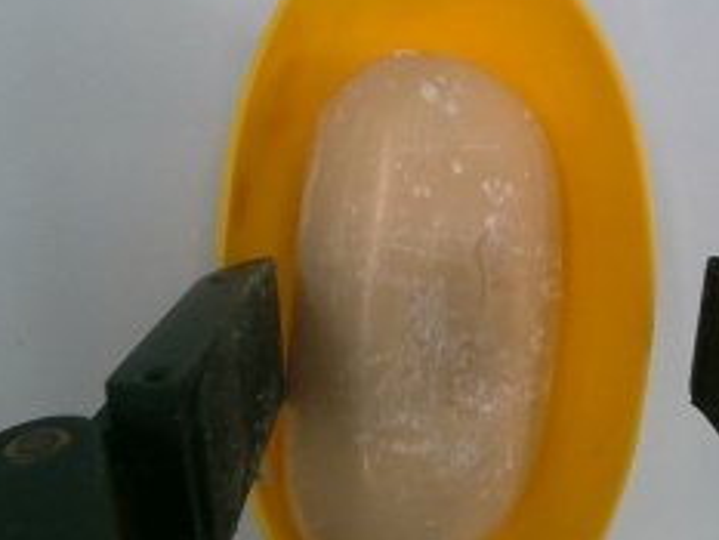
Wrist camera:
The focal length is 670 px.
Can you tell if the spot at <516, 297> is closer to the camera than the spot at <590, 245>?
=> Yes.
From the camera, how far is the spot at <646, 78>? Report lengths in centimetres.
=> 16.6 centimeters.
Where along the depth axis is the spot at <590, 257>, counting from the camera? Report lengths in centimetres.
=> 14.7 centimeters.
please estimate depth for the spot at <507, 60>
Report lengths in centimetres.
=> 14.9 centimeters.
